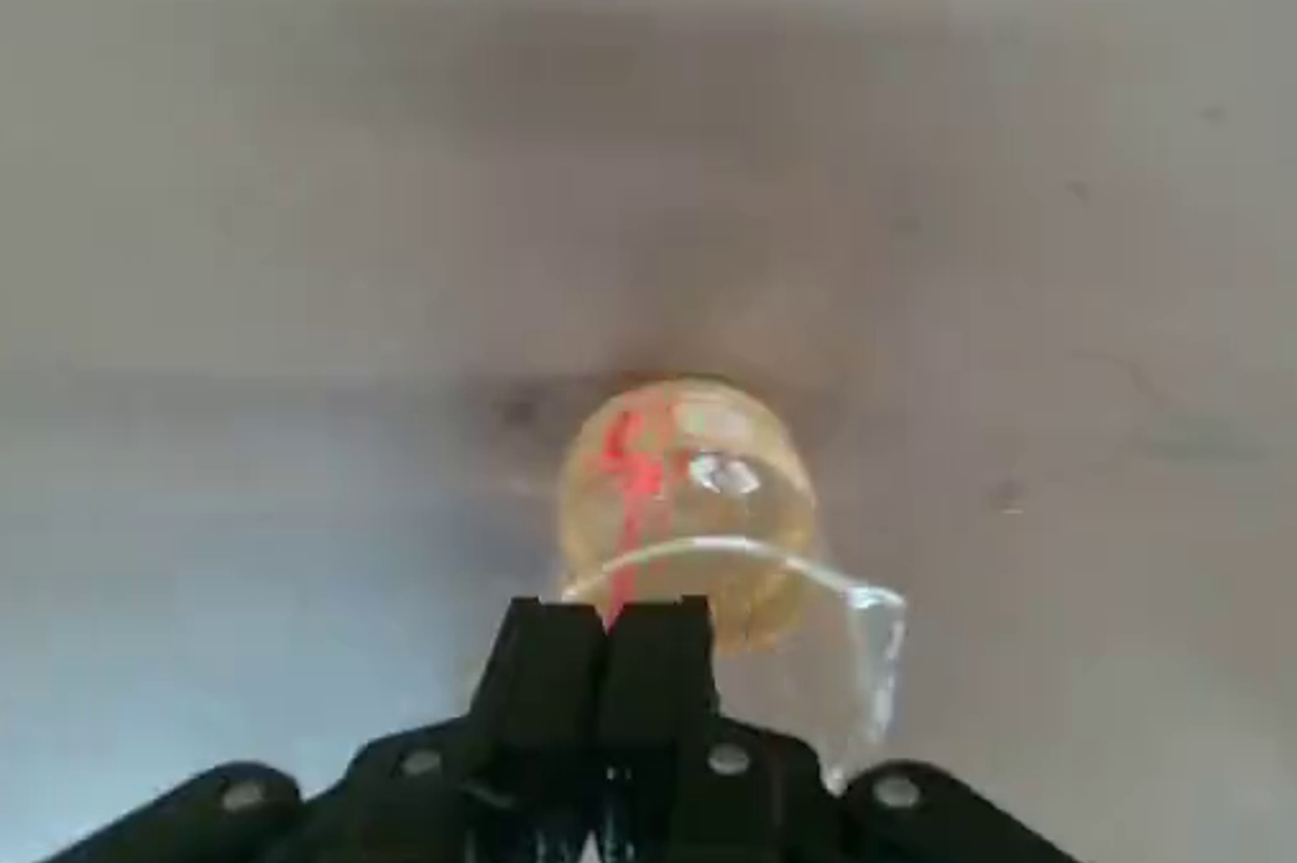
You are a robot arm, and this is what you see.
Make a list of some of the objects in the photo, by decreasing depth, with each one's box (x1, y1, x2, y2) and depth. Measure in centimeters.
small metal screw: [401, 748, 442, 776]; 9.9 cm
small metal screw: [707, 743, 751, 776]; 9.8 cm
small metal screw: [873, 774, 922, 809]; 9.5 cm
small metal screw: [220, 779, 268, 812]; 9.2 cm

